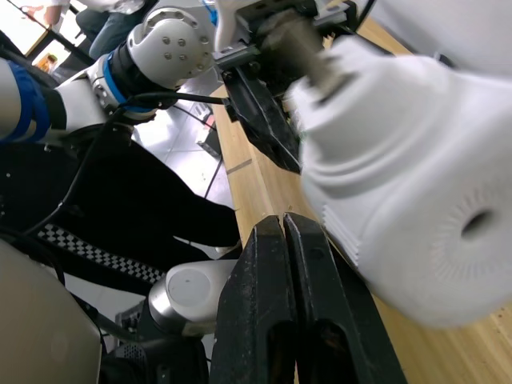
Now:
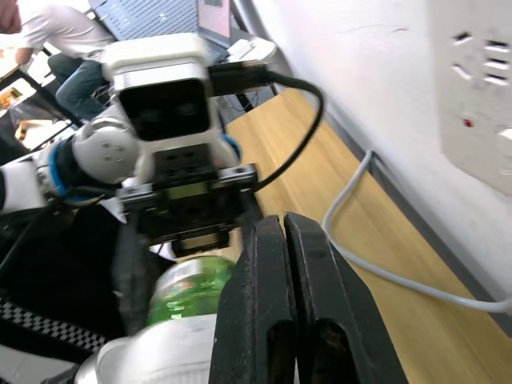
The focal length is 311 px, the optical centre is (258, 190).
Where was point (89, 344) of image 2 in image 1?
[153, 278]
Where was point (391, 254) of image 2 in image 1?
hidden
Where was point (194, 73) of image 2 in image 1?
out of view
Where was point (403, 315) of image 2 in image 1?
hidden
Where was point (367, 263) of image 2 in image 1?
hidden
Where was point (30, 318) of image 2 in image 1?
[100, 255]
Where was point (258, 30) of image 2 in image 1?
out of view
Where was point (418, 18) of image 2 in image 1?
out of view
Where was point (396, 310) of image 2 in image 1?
hidden
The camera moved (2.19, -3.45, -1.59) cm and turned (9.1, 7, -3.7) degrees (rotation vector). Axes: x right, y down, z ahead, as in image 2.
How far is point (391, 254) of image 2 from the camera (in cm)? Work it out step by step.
Match in image 1: hidden, so can't triangulate
Depth ≈ 31.4 cm
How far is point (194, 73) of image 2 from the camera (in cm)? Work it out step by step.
Match in image 1: out of view, so can't triangulate
Depth ≈ 13.7 cm
